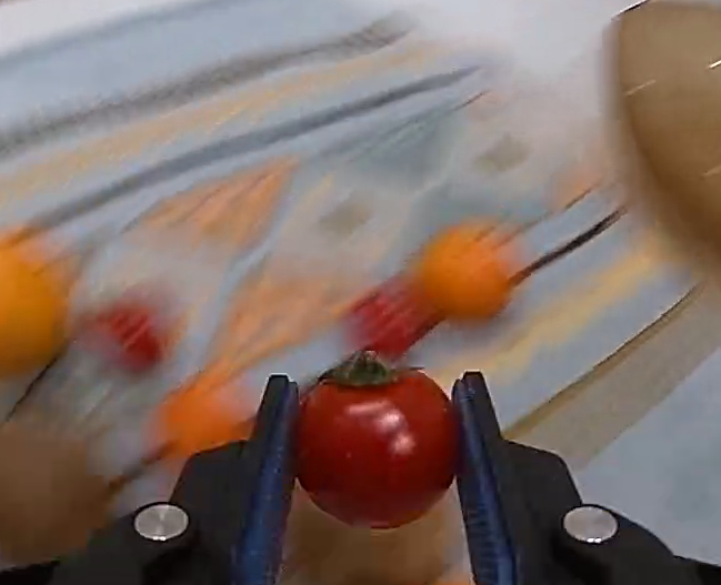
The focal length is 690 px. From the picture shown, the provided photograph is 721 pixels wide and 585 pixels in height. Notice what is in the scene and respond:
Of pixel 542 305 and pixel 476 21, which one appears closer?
pixel 542 305

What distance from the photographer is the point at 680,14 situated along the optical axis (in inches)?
15.78

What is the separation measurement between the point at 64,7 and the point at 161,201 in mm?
244

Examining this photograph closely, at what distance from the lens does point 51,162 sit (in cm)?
31.6

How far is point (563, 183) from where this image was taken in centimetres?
35.5

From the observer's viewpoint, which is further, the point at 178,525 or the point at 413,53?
the point at 413,53

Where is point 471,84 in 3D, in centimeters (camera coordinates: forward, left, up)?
(39.5, -6.7, 12.4)

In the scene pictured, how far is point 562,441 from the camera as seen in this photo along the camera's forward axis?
265 mm

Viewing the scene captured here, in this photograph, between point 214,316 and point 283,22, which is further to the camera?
point 283,22

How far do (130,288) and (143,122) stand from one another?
0.105 meters

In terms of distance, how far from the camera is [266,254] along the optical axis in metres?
0.302

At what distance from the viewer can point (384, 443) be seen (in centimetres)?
10.5

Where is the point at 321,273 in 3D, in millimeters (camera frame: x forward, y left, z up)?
(301, 17, 8)

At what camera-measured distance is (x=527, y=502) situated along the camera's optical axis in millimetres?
83

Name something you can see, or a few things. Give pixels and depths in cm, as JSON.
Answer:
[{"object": "round red tomato", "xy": [374, 455], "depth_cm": 10.4}]

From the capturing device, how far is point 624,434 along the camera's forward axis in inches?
10.56

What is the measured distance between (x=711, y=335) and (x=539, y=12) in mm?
319

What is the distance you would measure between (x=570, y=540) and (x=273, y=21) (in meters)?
0.431
